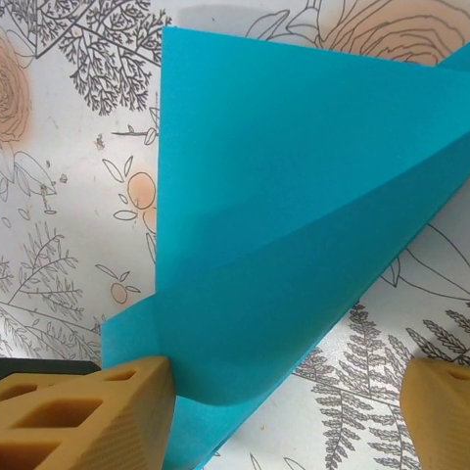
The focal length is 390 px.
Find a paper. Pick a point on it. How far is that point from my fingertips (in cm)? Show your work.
Where the fingertips would meet: pixel (293, 375), depth ≈ 9.4 cm
Paper: pixel (300, 196), depth ≈ 8.8 cm
Ahead = object depth - fingertip depth = 8.8 - 9.4 = -0.6 cm
Right of the fingertips ≈ 0.2 cm
Down from the fingertips ≈ -4.3 cm
Total distance = sqrt(ahead^2 + right^2 + down^2) = sqrt((-0.6)^2 + 0.2^2 + (-4.3)^2) = 4.3 cm
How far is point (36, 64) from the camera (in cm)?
12.7
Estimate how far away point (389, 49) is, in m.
0.08
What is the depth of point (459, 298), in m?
0.08
